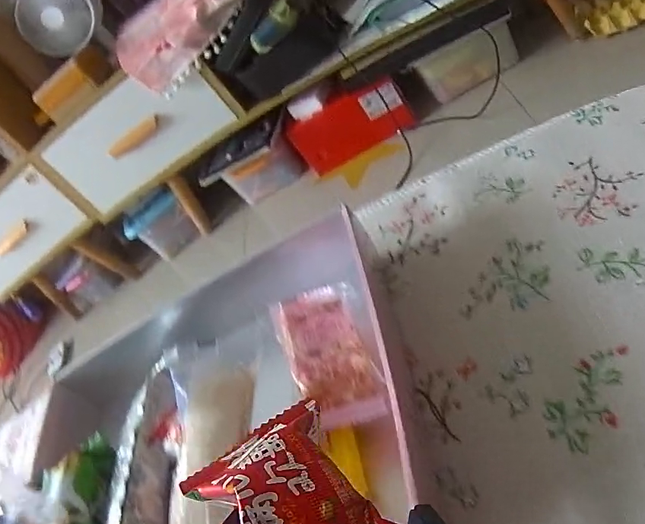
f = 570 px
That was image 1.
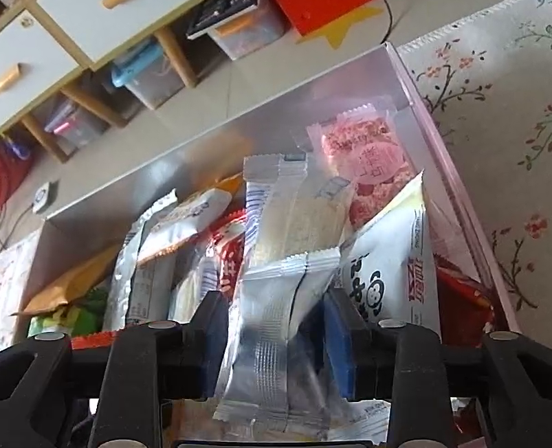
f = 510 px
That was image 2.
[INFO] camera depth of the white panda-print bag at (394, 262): 15.4 cm.
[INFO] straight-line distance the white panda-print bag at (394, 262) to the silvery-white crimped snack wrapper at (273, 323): 4.4 cm.
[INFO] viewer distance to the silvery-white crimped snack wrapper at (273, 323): 13.2 cm.
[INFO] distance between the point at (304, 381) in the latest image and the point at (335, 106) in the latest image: 17.4 cm.
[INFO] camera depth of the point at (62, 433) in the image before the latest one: 35.4 cm.
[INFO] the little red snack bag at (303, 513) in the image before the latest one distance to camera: 11.3 cm.
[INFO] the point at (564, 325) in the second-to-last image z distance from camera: 24.2 cm.
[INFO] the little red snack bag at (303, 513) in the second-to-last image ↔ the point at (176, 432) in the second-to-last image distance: 18.6 cm.
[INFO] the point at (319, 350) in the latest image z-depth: 13.3 cm.
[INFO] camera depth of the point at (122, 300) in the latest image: 25.4 cm.
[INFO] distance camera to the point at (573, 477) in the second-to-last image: 19.2 cm.
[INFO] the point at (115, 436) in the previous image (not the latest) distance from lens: 36.3 cm.
